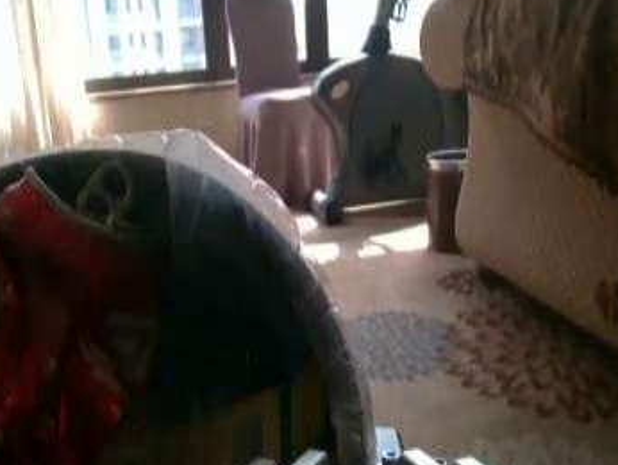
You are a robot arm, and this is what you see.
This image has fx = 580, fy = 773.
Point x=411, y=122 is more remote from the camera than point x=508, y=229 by 113 cm.
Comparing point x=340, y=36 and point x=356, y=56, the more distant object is point x=340, y=36.
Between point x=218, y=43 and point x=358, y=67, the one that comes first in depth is point x=358, y=67.
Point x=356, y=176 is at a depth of 267 cm.
